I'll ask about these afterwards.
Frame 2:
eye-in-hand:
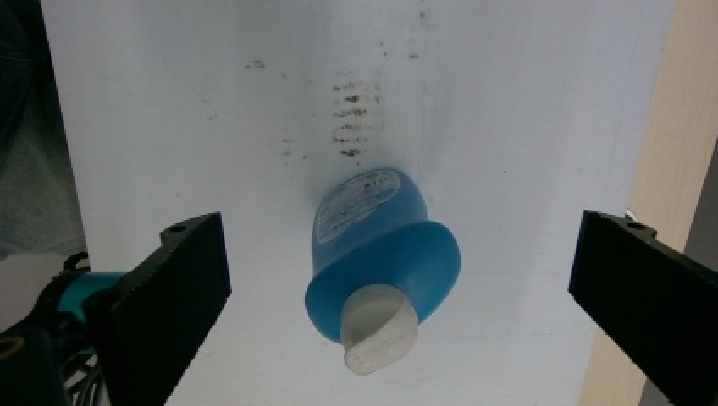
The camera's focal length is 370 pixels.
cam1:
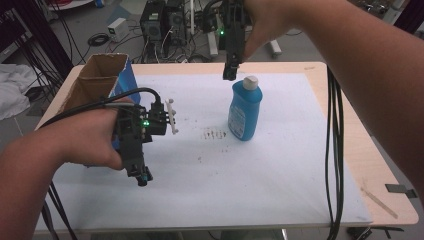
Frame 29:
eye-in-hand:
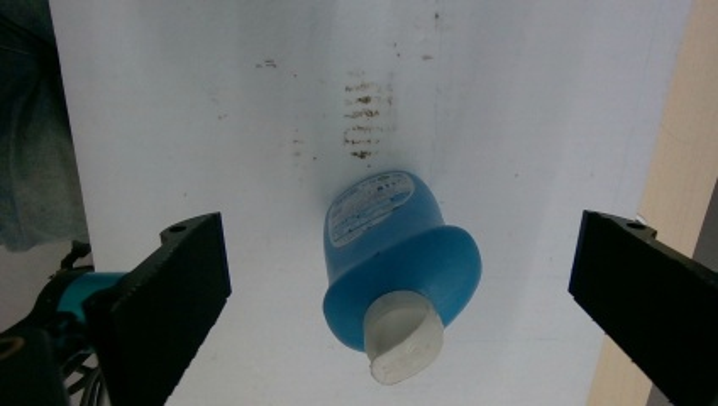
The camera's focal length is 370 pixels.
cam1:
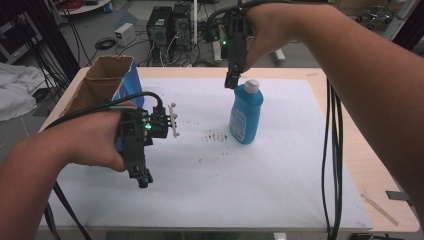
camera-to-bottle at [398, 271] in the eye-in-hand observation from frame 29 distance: 166 millimetres.
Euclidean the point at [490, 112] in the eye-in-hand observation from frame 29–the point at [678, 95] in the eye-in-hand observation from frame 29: 185 millimetres.
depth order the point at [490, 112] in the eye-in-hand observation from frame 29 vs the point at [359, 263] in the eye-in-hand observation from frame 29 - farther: The point at [490, 112] in the eye-in-hand observation from frame 29.
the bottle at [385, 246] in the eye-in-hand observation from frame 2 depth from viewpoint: 176 millimetres.
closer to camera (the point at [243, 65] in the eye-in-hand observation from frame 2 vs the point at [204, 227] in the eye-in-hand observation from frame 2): The point at [204, 227] in the eye-in-hand observation from frame 2.
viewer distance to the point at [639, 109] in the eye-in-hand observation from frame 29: 318 millimetres.
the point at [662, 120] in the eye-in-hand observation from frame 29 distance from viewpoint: 342 millimetres.
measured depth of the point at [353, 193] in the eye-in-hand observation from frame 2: 282 millimetres.
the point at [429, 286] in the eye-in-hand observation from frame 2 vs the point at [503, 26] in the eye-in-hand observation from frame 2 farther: The point at [503, 26] in the eye-in-hand observation from frame 2.
